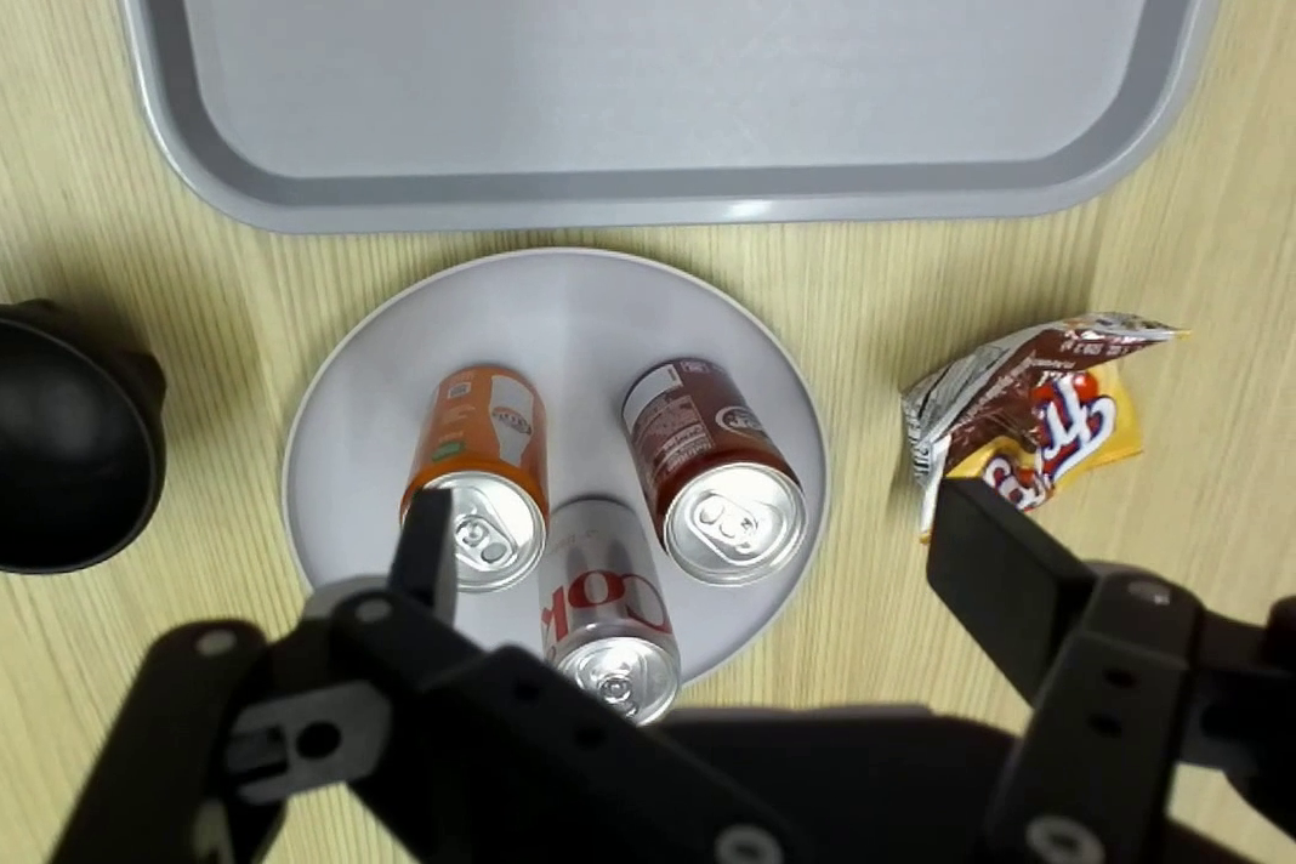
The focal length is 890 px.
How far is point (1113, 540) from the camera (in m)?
0.466
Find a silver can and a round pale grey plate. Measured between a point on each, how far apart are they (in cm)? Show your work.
Silver can: at (606, 598), depth ≈ 36.9 cm
Round pale grey plate: at (568, 300), depth ≈ 39.5 cm
Difference across the image ≈ 12.9 cm
Depth difference = 39.5 - 36.9 = 2.6 cm
Total distance = √(difference across the image² + depth difference²) = √(12.9² + 2.6²) = 13.2 cm
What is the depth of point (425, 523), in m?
0.142
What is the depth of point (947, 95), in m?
0.363
